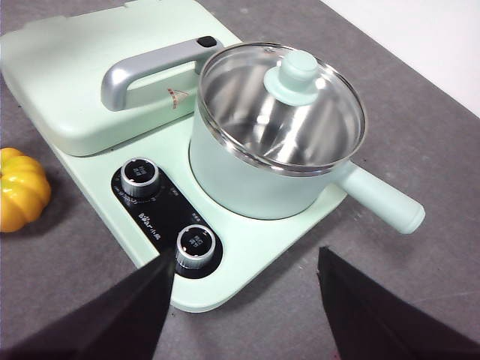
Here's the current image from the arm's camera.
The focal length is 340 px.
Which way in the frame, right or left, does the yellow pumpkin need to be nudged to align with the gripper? right
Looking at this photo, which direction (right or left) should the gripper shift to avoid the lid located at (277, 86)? left
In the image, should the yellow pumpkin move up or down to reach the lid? up
